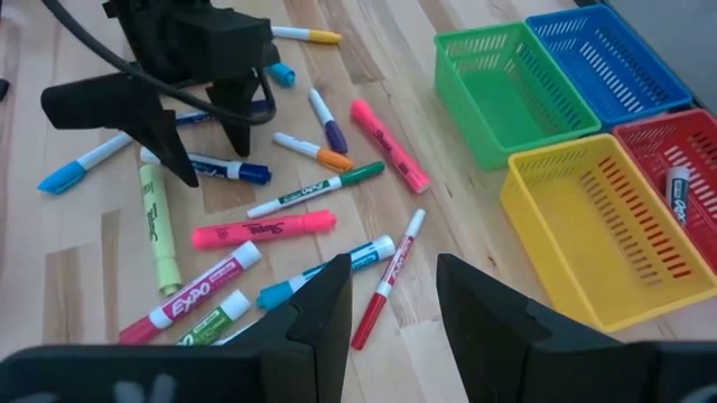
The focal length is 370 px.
### To slide the green-labelled Expo marker at 347,179 away from the pink-capped marker at 142,330, which way should I push it, right or left, from the camera's view?
right

### If the pink-capped marker at 142,330 tows the green-labelled Expo marker at 347,179 behind it, which way is the pair heading in the image, right or left?
left

### If someone accidentally deleted half the image and the blue-capped marker at 230,169 vanished, which half went, left or right?
left

